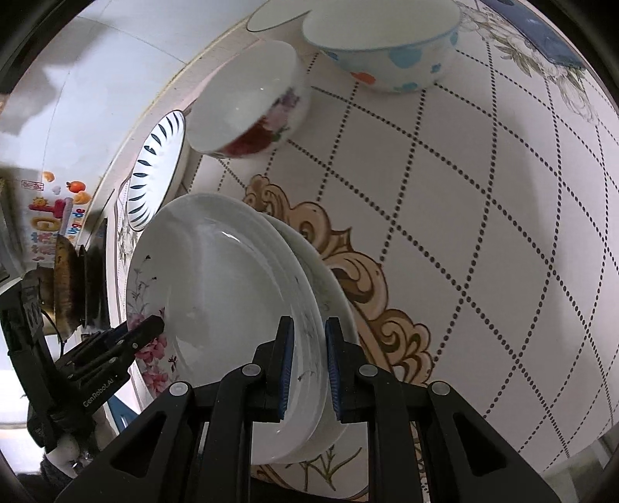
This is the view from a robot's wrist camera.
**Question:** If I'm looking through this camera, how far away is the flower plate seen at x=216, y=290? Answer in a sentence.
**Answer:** The camera is 6 inches from the flower plate seen at x=216, y=290.

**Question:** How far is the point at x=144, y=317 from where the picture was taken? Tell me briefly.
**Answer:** 7 inches.

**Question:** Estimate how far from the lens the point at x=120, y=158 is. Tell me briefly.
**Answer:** 14 inches from the camera.

